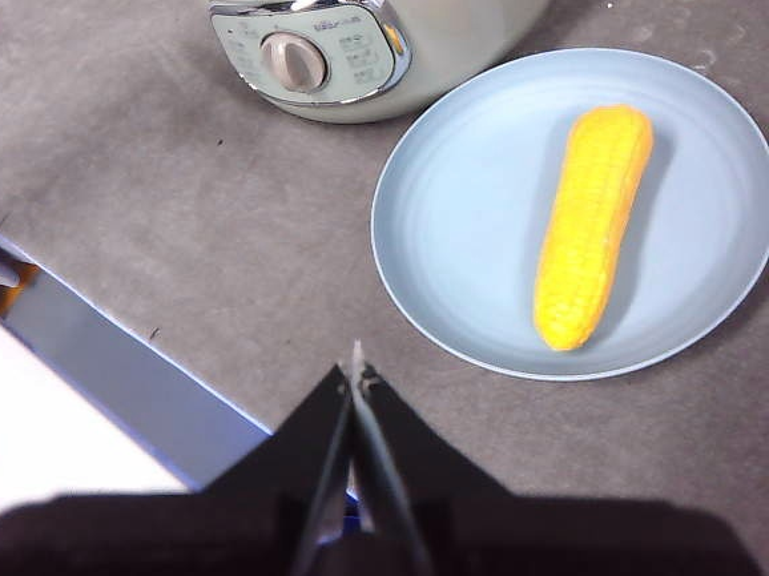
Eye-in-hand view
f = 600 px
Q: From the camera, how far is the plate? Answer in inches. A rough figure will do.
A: Approximately 14 in.
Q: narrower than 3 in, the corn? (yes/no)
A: Yes
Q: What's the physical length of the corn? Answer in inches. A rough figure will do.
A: That's around 5 in.
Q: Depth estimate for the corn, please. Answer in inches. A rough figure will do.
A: I'd estimate 11 in.
